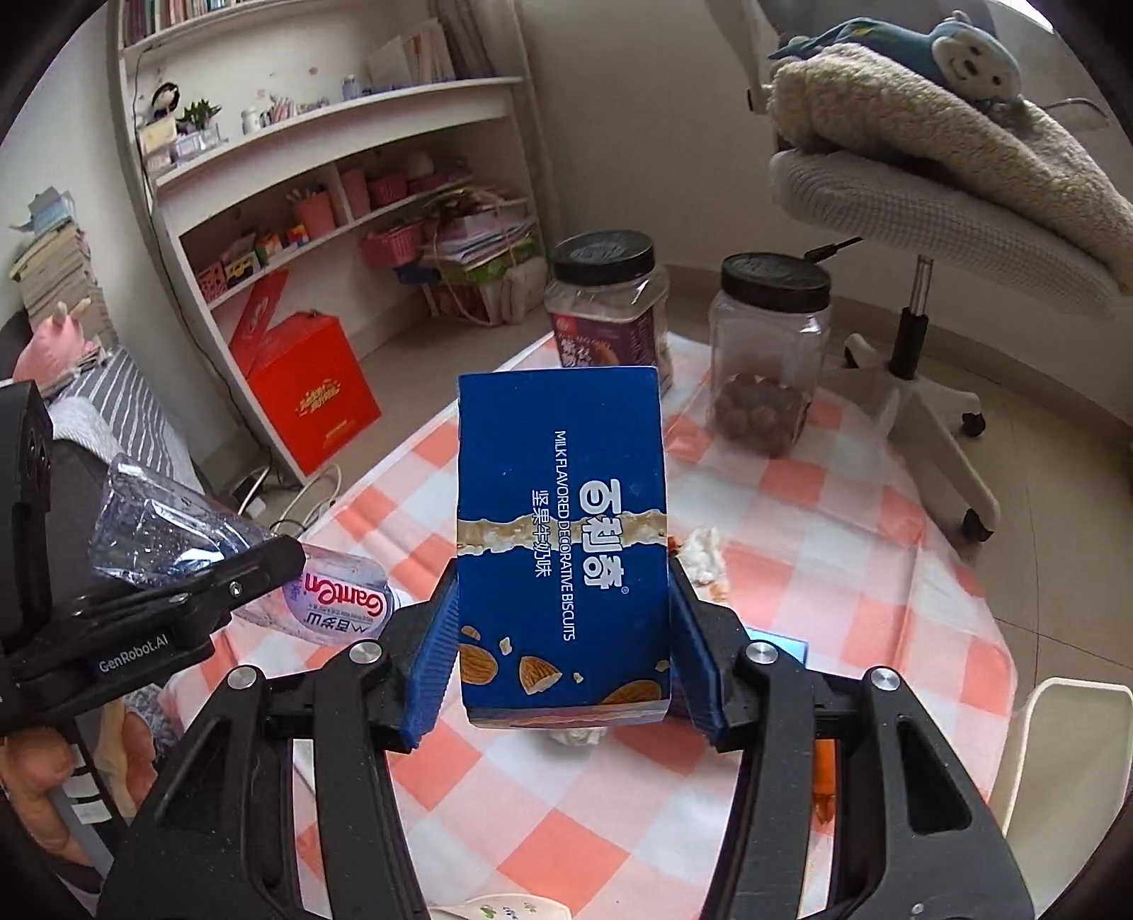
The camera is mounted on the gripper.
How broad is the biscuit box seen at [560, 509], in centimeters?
5.3 centimeters or so.

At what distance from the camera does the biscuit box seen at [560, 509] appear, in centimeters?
Its depth is about 10.9 centimeters.

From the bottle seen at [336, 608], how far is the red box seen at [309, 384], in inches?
Roughly 33.6 inches.

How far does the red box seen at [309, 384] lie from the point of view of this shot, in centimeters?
The red box seen at [309, 384] sits about 83.7 centimeters away.

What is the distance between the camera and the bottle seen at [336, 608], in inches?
Depth: 6.5 inches.

